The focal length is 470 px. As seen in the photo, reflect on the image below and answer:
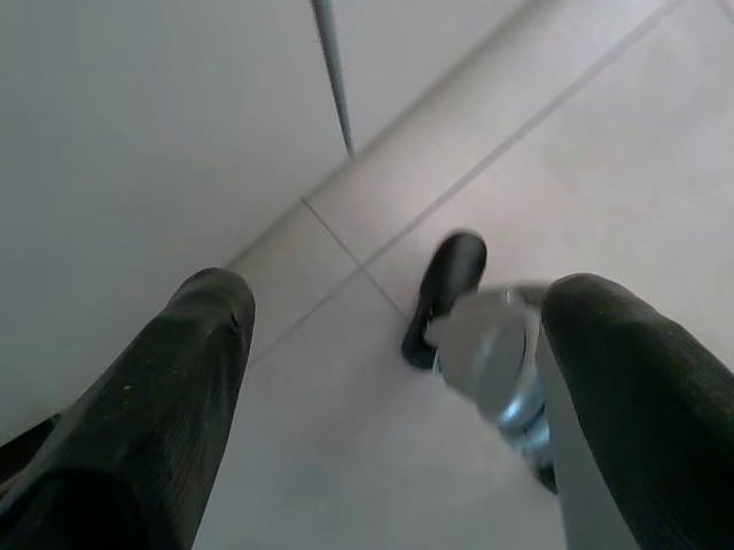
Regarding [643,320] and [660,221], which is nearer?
[643,320]

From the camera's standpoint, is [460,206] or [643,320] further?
[460,206]

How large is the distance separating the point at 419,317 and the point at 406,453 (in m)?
0.187

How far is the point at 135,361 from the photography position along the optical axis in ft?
0.216

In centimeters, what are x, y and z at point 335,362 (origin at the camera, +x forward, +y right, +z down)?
(61.9, -4.7, 11.8)

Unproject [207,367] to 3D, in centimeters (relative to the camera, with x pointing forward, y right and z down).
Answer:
(7.1, -2.5, 1.4)

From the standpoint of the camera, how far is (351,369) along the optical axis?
24.42 inches

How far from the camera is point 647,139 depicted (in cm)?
60.2

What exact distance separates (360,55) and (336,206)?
12.03 inches

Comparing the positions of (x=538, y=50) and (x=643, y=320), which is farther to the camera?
(x=538, y=50)

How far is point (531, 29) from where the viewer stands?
1.904 ft

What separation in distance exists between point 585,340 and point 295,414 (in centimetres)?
58.2

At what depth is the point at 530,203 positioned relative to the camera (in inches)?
23.82

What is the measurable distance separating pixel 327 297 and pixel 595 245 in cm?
35.8

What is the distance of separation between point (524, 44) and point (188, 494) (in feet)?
2.113

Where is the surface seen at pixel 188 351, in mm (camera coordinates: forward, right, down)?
(69, -27, 11)

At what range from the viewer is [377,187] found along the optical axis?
0.596 metres

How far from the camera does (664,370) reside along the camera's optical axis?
0.216 ft

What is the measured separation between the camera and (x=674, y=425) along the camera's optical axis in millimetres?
62

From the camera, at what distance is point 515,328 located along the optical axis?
1.012 feet
